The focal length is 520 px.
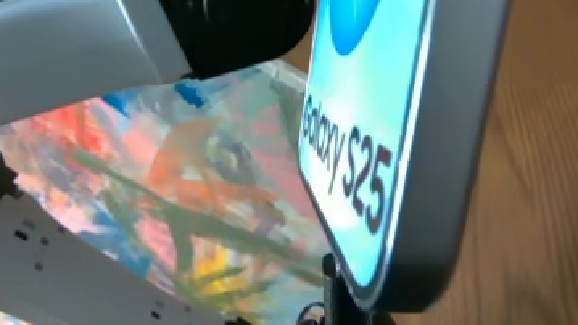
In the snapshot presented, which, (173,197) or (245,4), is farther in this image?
(173,197)

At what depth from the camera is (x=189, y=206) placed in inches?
45.65

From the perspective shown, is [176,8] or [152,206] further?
[152,206]

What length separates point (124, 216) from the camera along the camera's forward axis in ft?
3.958

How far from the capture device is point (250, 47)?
0.730 ft

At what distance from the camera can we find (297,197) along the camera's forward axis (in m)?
1.092

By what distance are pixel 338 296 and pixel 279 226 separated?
1.074 m

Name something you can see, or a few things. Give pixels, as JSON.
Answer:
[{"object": "phone", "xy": [390, 71]}]

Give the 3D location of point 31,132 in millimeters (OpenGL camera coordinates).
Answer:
(-516, 60, -1090)

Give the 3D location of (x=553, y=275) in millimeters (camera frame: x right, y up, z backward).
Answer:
(188, -81, -357)

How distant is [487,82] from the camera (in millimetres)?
45

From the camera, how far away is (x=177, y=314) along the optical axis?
1.268ft

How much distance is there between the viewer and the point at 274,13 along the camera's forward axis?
21.5 cm

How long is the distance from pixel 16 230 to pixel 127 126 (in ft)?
2.386

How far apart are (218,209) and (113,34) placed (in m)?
0.936

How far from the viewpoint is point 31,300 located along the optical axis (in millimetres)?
332

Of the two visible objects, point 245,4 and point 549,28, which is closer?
point 245,4
